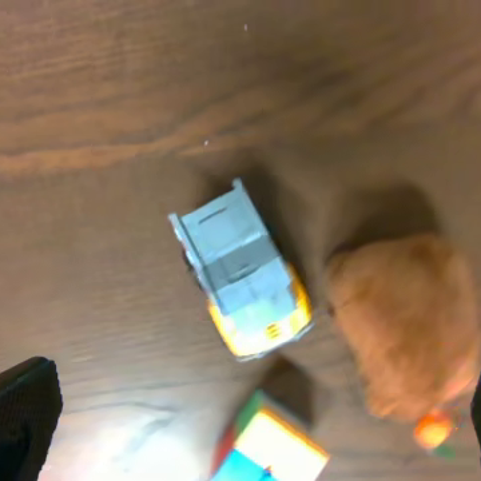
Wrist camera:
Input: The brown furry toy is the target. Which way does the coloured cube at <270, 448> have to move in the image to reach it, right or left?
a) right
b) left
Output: a
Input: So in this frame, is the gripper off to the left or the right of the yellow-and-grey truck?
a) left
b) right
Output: b
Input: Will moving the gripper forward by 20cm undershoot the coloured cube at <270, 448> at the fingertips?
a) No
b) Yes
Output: a
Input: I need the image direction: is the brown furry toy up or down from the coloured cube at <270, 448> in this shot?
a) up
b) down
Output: a
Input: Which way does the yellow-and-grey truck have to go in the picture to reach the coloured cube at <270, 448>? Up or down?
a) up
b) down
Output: b
